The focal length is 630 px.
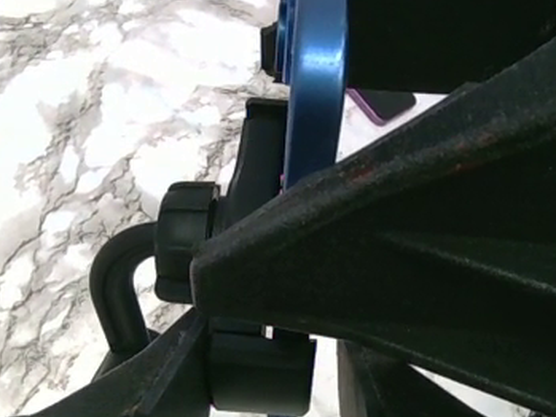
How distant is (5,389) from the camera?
0.324 meters

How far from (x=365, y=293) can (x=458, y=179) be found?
2.7 centimetres

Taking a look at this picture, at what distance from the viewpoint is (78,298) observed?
0.368 meters

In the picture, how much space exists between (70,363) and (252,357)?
0.248 meters

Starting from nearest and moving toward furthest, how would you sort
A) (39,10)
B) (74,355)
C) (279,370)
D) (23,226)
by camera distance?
(279,370)
(74,355)
(23,226)
(39,10)

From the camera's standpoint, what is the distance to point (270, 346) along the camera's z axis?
0.131 m

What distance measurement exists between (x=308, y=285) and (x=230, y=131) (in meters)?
0.404

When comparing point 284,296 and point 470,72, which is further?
point 470,72

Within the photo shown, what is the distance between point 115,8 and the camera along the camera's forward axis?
506mm

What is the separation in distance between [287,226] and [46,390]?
11.28 inches

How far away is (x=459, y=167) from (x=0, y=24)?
1.457 ft

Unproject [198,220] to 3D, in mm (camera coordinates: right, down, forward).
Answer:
(-19, 3, 153)

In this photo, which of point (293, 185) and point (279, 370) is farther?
point (279, 370)

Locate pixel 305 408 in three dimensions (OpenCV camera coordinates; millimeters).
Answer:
(6, 44, 135)

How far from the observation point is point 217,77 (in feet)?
1.704

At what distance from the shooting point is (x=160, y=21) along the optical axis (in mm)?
522

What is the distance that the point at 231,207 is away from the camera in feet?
0.514

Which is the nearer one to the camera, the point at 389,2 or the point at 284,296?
the point at 284,296

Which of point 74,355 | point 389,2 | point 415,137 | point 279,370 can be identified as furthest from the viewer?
point 74,355

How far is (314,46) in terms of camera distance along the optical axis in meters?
0.087

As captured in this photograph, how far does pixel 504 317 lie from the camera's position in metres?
0.096

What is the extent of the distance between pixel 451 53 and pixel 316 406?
0.297 metres

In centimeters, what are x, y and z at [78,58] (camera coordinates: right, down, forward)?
(-14.4, -10.9, 46.3)
